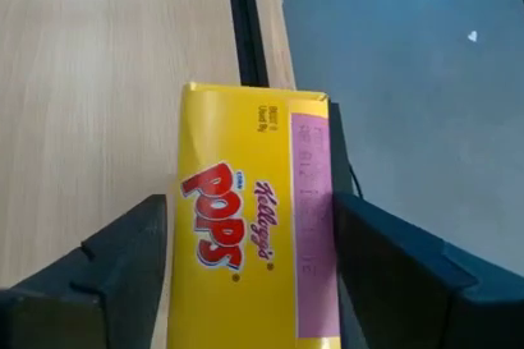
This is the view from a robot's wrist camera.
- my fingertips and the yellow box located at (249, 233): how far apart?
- 0.5 inches
